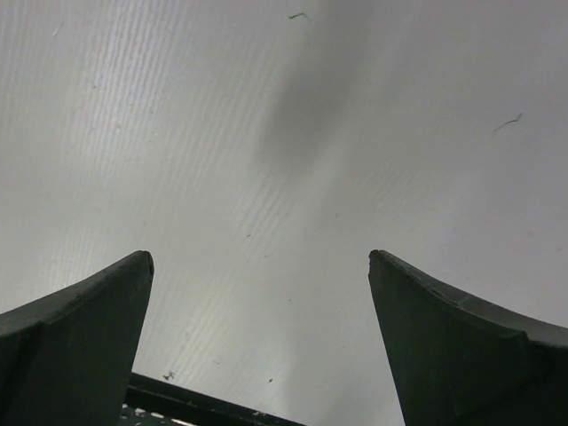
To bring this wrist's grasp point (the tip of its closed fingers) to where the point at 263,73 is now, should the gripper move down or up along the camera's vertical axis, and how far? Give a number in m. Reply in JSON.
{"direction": "up", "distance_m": 0.095}

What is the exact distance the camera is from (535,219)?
26.1cm

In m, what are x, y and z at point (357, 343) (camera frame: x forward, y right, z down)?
(0.312, 0.058, 0.106)

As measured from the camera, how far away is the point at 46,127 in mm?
223

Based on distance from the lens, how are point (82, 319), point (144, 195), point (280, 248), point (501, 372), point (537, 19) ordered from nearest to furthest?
1. point (501, 372)
2. point (82, 319)
3. point (537, 19)
4. point (144, 195)
5. point (280, 248)

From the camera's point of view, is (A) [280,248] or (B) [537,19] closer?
(B) [537,19]

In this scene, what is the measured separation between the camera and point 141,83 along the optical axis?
213mm

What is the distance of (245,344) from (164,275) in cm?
9.0

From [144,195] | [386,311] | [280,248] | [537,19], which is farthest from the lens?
[280,248]

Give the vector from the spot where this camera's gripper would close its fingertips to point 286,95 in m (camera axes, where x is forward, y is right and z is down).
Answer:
(0.070, 0.011, -0.084)

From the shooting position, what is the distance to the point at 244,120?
0.737 feet

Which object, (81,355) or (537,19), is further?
(537,19)

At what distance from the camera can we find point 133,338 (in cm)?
12.6

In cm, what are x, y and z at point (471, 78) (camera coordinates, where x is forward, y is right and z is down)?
(21.7, 10.3, -7.4)

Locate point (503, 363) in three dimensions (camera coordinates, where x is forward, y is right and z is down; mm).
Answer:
(69, 38, 26)

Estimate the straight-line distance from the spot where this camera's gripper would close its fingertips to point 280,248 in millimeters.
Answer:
119

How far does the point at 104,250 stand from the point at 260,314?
0.12 m

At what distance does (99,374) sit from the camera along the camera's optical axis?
0.10 metres

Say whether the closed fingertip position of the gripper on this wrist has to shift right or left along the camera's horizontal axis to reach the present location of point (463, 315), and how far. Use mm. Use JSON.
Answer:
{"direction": "right", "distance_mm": 50}

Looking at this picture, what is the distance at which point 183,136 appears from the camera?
0.23 metres

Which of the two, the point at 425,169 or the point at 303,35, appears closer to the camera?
the point at 303,35

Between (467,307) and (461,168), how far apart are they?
17.2 cm

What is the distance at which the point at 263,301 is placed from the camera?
0.948 feet

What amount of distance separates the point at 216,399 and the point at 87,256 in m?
0.18

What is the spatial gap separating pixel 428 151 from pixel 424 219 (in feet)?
0.16

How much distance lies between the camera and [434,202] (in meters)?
0.25

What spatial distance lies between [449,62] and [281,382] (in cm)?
27.4
